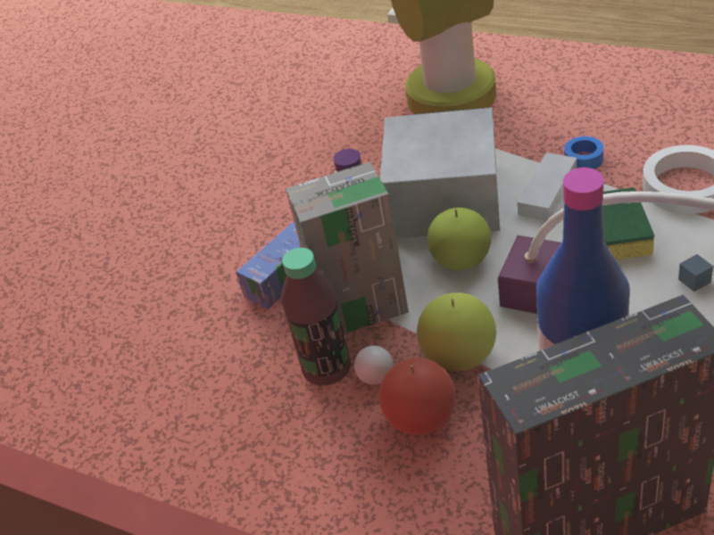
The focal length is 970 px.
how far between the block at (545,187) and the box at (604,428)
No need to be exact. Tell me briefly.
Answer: 51 cm or so.
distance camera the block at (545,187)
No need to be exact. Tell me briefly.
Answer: 117 cm.
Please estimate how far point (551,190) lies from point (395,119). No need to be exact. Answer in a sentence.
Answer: I get 21 cm.
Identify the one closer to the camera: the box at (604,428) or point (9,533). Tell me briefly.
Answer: Should be point (9,533).
